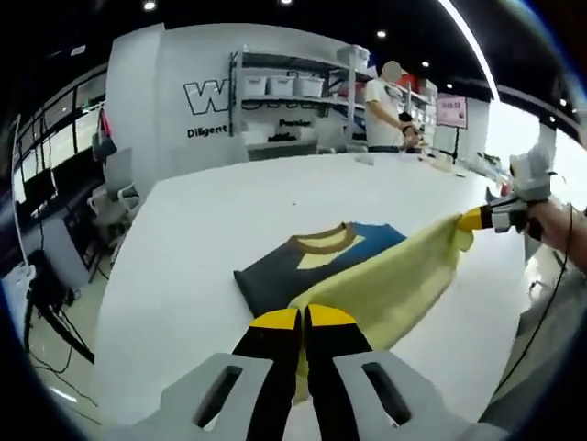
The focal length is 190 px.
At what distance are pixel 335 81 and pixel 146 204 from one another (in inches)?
125.61

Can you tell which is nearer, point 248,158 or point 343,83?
point 248,158

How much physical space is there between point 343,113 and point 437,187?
2713 millimetres

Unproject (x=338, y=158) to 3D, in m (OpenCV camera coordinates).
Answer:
(0.236, -0.355, 1.065)

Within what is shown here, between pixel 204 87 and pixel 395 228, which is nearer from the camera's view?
pixel 395 228

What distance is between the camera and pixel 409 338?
0.178 metres

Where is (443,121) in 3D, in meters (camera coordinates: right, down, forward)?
(1.677, -1.134, 1.553)

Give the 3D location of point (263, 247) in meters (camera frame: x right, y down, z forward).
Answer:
(-0.062, 0.049, 0.350)

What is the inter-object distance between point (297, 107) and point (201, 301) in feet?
9.625

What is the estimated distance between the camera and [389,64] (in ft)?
3.799

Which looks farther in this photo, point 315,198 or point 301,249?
point 315,198

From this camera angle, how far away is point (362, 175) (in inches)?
29.90

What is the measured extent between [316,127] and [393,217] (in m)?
1.993

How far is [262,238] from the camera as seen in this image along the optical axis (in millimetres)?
377

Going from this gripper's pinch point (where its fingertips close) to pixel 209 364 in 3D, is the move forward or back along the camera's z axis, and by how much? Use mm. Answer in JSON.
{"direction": "back", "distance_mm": 75}

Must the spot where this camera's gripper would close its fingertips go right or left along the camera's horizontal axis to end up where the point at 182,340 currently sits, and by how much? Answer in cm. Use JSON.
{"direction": "left", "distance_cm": 14.1}

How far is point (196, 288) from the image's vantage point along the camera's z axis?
256mm

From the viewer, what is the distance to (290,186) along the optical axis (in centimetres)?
62.8

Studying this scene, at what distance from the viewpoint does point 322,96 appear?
8.463 ft

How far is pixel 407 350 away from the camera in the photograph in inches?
6.45

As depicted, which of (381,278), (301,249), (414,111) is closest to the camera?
(381,278)

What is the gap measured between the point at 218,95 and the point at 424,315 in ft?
8.978

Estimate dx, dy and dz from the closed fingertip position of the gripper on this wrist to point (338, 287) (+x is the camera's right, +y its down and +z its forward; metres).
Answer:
(0.031, -0.004, 0.003)

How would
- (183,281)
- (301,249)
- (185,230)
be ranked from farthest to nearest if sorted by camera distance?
(185,230), (301,249), (183,281)

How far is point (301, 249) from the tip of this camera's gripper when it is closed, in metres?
0.214

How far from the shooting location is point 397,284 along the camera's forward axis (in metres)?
0.154

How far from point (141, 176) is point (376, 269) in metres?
2.524
